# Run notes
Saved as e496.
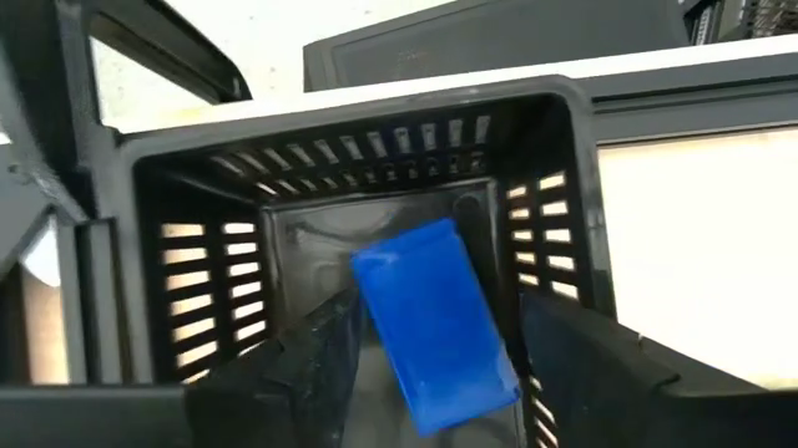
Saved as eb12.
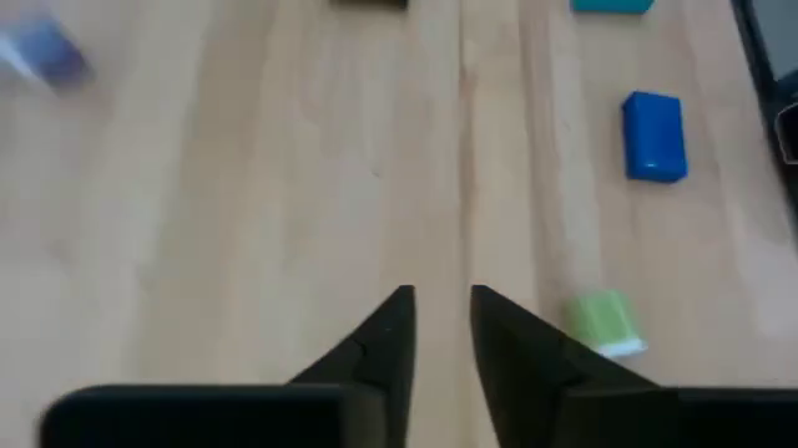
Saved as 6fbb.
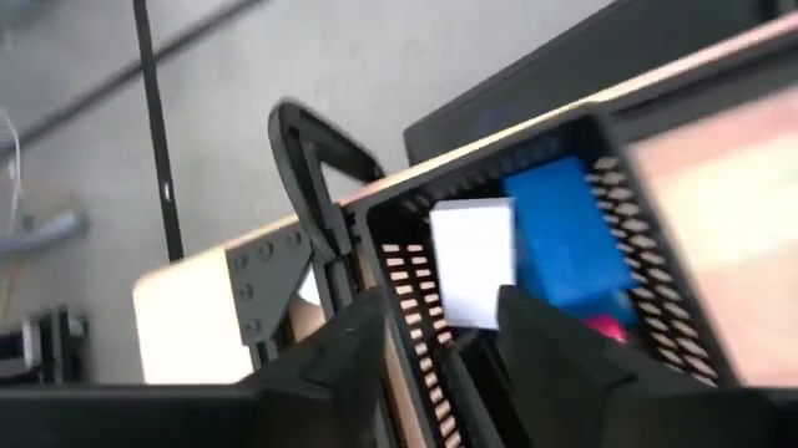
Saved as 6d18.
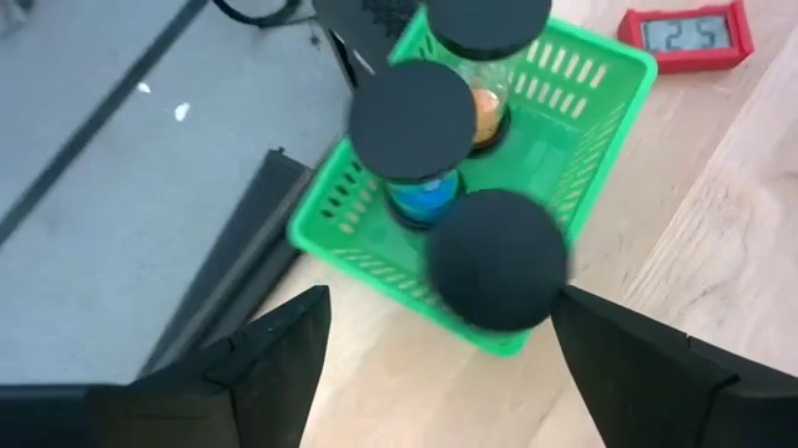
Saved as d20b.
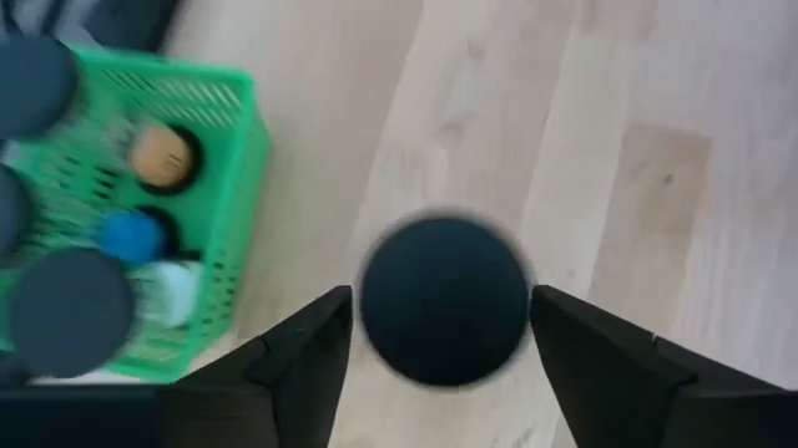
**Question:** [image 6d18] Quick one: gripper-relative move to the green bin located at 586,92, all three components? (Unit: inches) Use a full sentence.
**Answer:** The displacement from the fingertips to the green bin located at 586,92 in the end-effector frame is 3.2 in to the right, 2.0 in up and 4.6 in forward.

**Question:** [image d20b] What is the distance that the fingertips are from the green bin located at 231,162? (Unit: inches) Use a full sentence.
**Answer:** The gap between the jaw tips and the green bin located at 231,162 is about 4.8 in.

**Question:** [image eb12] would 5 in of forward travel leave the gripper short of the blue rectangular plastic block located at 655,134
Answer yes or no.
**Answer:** Yes

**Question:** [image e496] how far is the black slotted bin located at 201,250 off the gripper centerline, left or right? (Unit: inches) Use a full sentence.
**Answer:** To line the gripper up with the black slotted bin located at 201,250, it needs to move 2.7 in to the left.

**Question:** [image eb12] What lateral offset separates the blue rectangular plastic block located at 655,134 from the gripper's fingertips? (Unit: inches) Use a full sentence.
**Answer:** Measured left/right from the fingertips, the blue rectangular plastic block located at 655,134 sits 6.2 in to the right.

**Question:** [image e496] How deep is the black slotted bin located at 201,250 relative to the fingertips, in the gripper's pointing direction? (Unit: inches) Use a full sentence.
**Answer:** Along the tool axis, the black slotted bin located at 201,250 sits beyond the tool tip by 0.4 in.

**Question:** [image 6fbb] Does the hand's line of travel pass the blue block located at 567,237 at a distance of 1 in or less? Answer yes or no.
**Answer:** No

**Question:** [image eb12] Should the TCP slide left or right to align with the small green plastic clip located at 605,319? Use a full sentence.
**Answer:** To reach the small green plastic clip located at 605,319, the hand has to go right.

